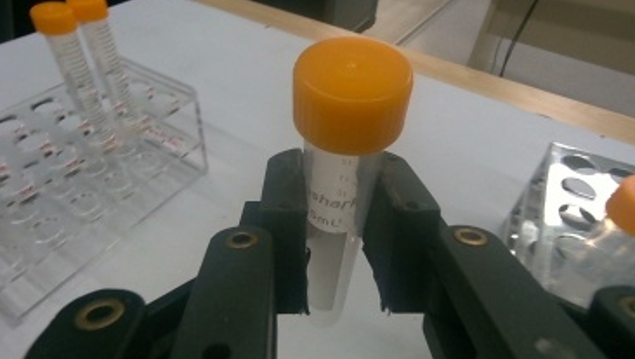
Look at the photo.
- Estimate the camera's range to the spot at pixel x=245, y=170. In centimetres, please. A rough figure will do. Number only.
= 30
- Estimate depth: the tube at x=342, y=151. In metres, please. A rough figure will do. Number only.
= 0.07
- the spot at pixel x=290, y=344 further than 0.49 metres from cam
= No.
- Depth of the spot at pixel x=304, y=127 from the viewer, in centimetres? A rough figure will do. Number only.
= 7
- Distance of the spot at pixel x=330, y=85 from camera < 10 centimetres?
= Yes.
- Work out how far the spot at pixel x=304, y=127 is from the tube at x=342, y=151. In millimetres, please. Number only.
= 9
